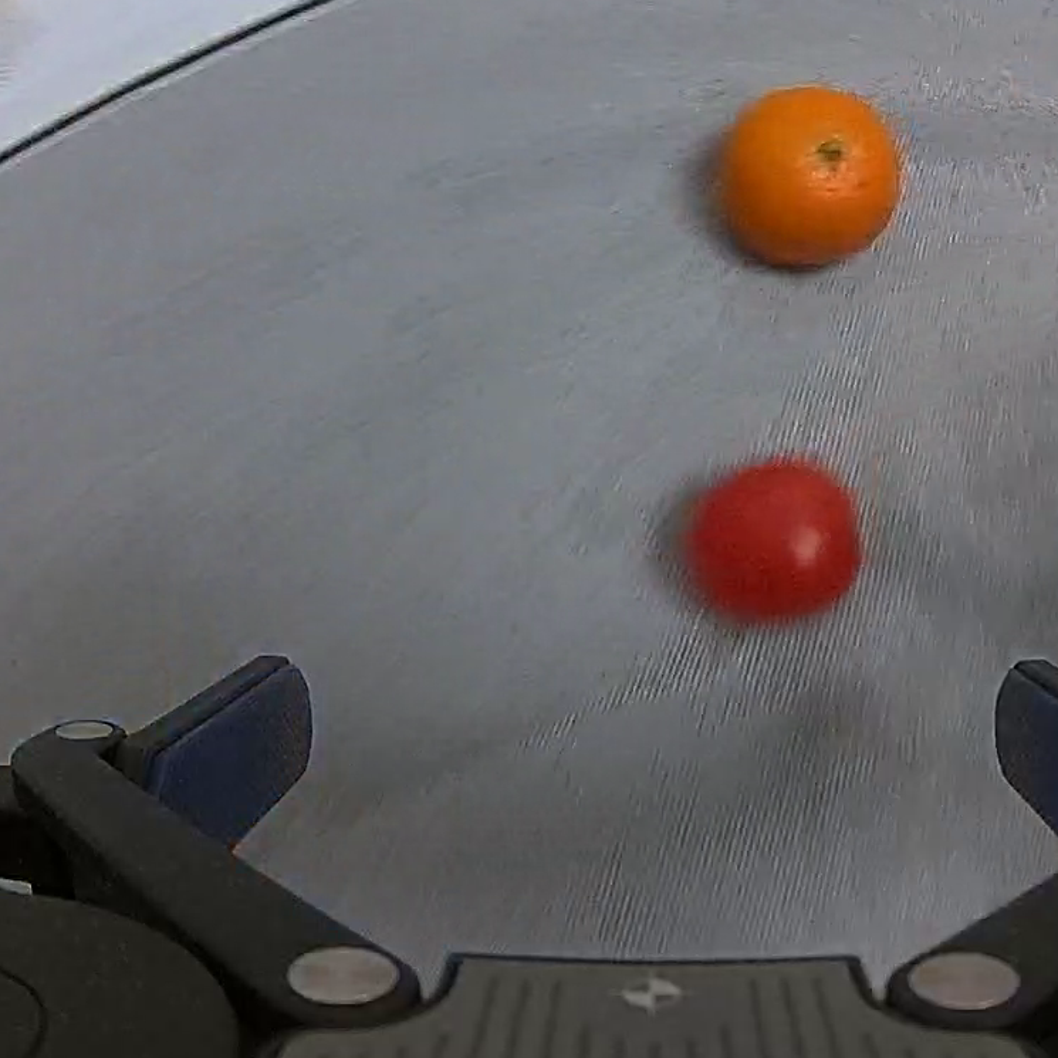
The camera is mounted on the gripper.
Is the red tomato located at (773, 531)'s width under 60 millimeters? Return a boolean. True
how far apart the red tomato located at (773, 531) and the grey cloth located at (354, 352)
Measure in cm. About 9.6 centimeters.
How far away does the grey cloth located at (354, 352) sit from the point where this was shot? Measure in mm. About 214 millimeters.
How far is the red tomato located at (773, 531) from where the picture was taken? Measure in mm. About 178 millimeters.
